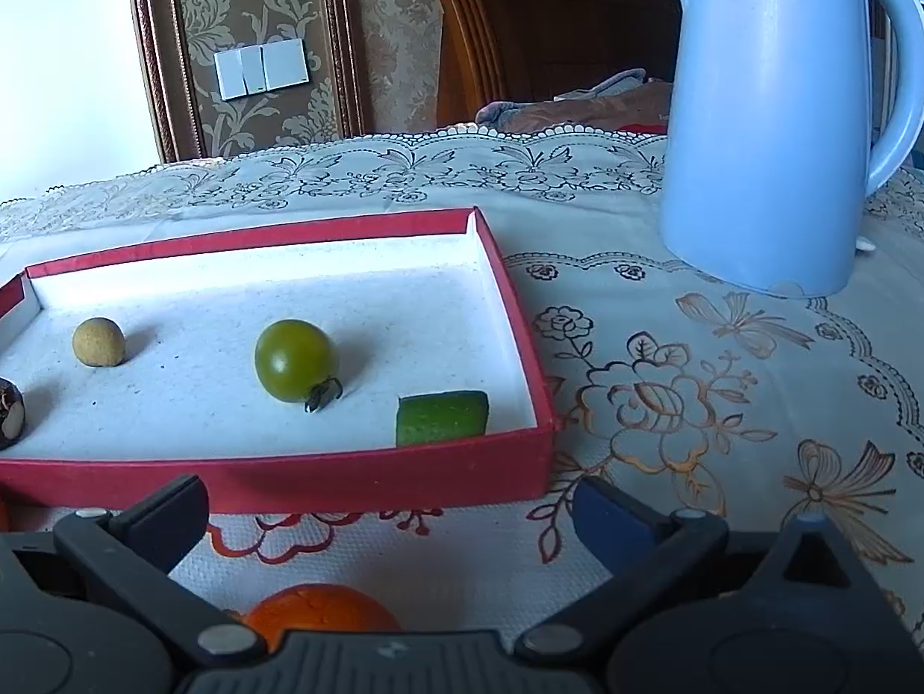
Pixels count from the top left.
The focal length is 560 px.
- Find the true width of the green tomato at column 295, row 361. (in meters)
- about 0.034m
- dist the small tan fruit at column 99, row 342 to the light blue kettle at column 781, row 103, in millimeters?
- about 390mm
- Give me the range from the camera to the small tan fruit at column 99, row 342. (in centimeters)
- about 26.1cm
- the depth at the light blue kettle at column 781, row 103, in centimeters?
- about 23.1cm
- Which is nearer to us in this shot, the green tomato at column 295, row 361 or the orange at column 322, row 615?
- the orange
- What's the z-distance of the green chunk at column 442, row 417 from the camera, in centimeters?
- about 17.3cm
